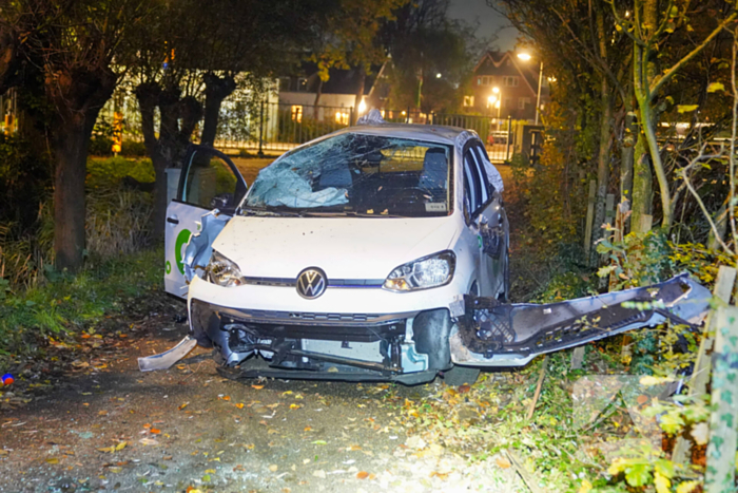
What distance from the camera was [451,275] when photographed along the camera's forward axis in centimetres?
485

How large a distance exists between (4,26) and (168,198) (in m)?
2.53

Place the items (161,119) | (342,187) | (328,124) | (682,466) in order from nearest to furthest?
(682,466) → (342,187) → (161,119) → (328,124)

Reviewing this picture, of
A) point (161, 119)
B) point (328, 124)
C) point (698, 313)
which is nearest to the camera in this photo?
point (698, 313)

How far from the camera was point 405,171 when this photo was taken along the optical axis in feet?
20.6

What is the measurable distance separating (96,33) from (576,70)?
6016mm

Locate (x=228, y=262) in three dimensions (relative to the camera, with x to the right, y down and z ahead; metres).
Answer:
(-1.00, 0.11, 5.13)

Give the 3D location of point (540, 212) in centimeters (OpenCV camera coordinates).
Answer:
(276, -54, 1162)

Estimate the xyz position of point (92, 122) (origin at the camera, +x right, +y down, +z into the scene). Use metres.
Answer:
(-3.51, -1.57, 9.15)

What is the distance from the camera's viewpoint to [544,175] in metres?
11.8

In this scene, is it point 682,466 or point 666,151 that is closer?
point 682,466

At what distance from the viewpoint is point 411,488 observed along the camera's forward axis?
388cm

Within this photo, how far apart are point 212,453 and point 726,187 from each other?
17.7ft

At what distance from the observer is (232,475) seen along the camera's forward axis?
4.03 meters

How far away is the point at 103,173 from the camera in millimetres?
13133

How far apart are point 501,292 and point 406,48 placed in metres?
44.9

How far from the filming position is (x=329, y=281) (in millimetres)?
4797

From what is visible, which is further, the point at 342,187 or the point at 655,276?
the point at 342,187

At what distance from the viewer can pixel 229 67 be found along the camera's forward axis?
39.0 ft

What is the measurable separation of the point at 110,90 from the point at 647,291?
697 cm

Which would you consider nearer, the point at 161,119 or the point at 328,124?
the point at 161,119

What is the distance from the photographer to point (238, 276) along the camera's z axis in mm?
5039

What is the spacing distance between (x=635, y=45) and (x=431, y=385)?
3100mm
